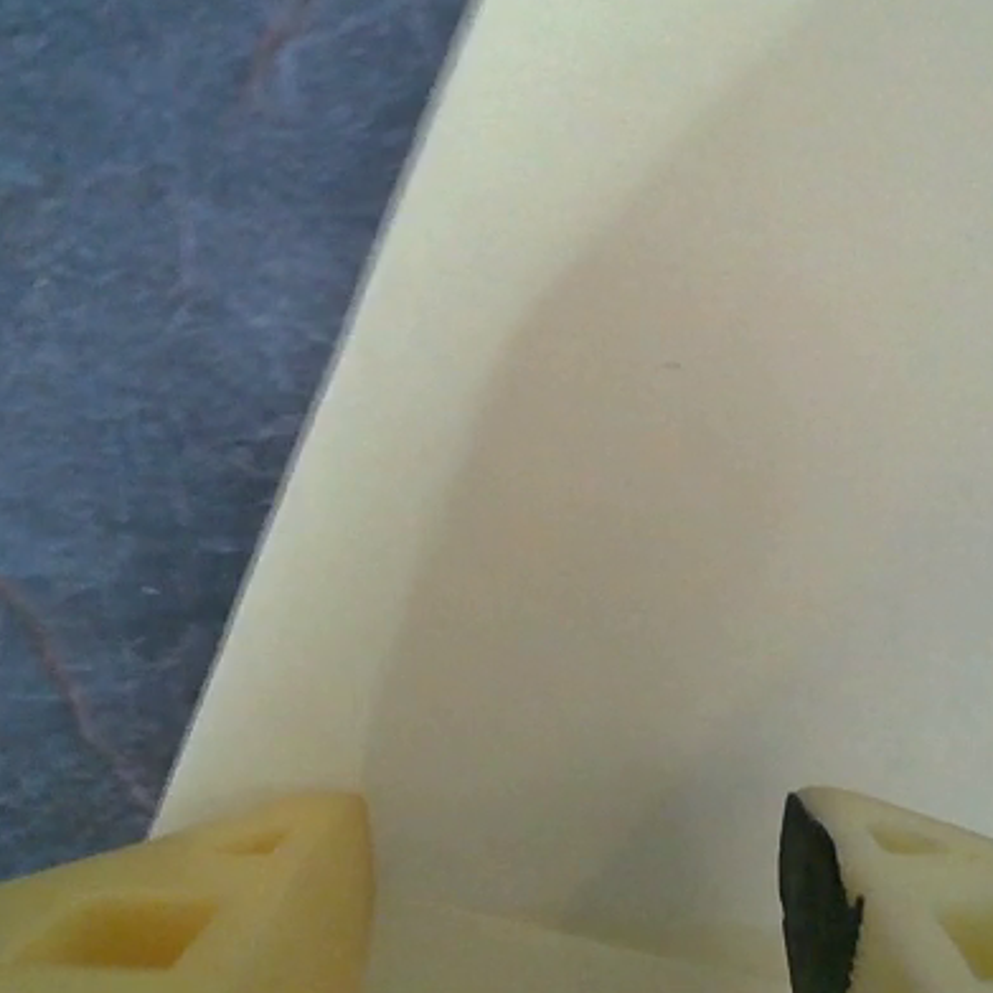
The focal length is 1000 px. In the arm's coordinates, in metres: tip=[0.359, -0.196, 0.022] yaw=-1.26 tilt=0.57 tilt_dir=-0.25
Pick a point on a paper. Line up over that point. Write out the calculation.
Paper: at (849, 288)
Where the gripper would land: (537, 822)
Gap right in the image ≈ 0.035 m
Gap up in the image ≈ 0.055 m
Image right, in the arm's axes = (cos(yaw), sin(yaw)) = (cos(-1.26), sin(-1.26)) = (0.306, -0.952)
Image up, in the arm's axes = (-sin(yaw), cos(yaw)) = (0.952, 0.306)
Move = gap right × image right + gap up × image up = 0.035 × (0.306, -0.952) + 0.055 × (0.952, 0.306) = (0.063, -0.016) m
Target = tip + move = (0.359, -0.196) + (0.063, -0.016) = (0.422, -0.212) m
Length of the move = √(0.063² + (-0.016)²) = 0.065 m
Lined up before the move (within 0.02 m)? 0.065 ≥ 0.02, so no
